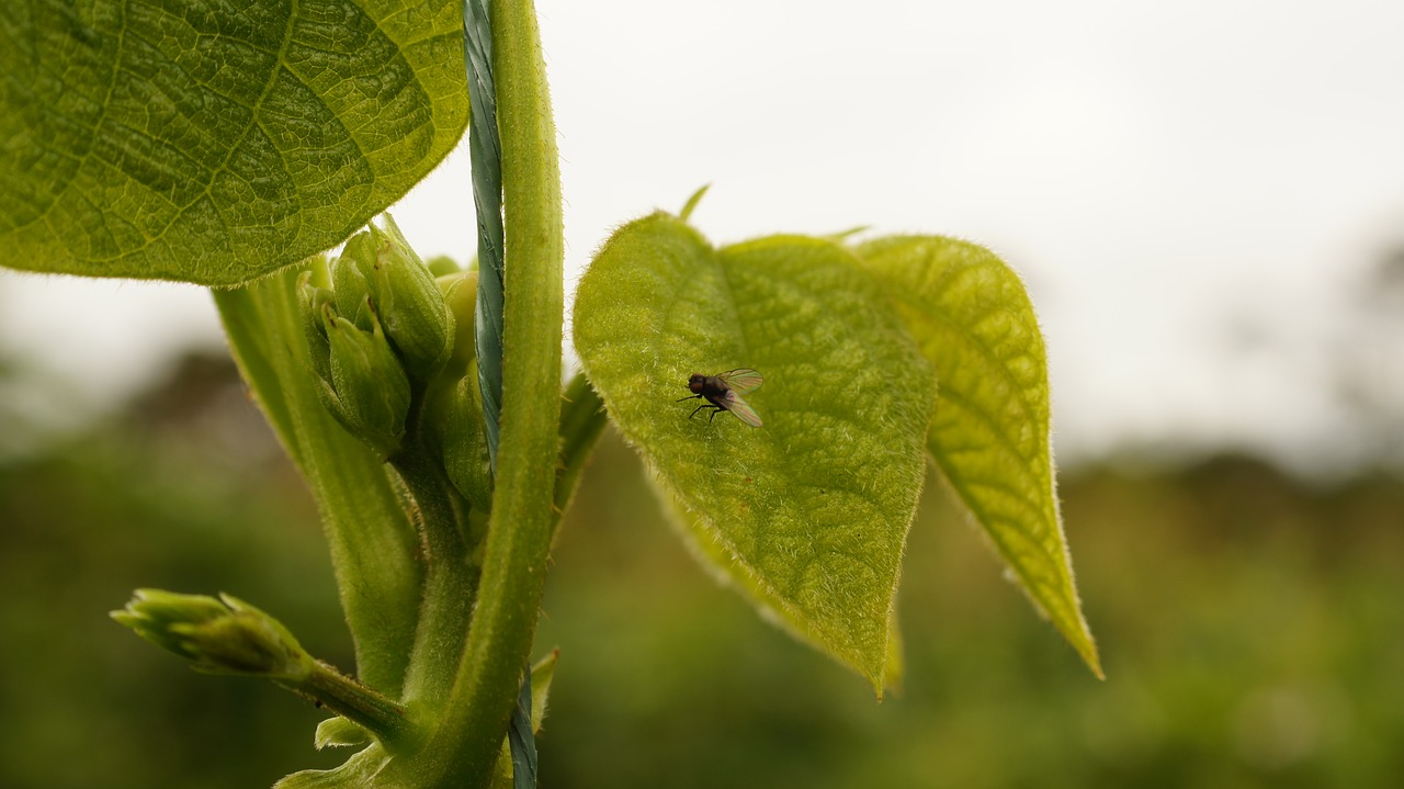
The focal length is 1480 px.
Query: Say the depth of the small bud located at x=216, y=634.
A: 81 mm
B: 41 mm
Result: A
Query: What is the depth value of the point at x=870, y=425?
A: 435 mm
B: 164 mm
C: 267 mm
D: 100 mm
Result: D
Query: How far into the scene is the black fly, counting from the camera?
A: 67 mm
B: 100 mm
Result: B
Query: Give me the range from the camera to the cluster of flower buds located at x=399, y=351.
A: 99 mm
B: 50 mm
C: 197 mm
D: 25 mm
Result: A
